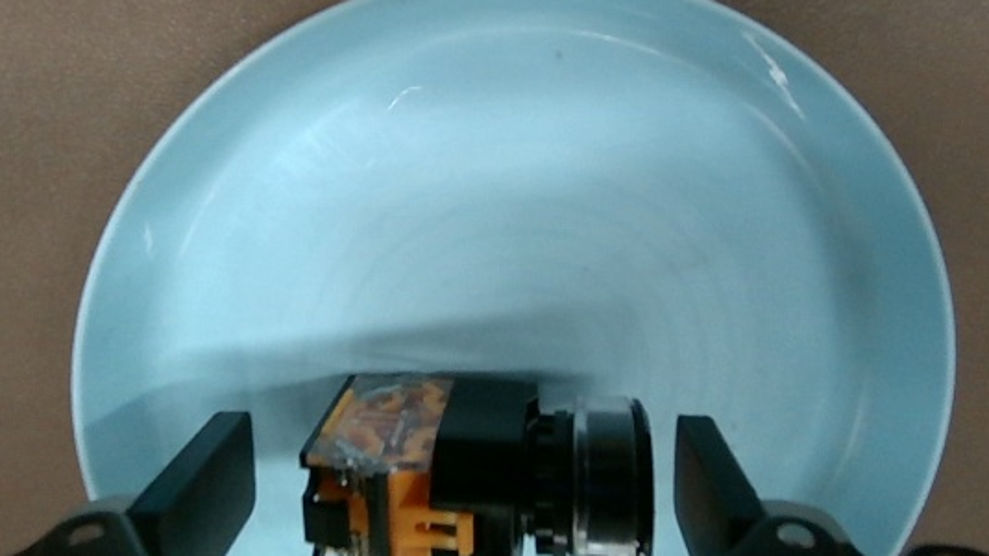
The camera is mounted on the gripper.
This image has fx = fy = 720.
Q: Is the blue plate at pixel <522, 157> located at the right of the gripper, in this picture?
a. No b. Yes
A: b
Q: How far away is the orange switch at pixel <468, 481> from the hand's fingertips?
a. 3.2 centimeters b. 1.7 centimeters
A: a
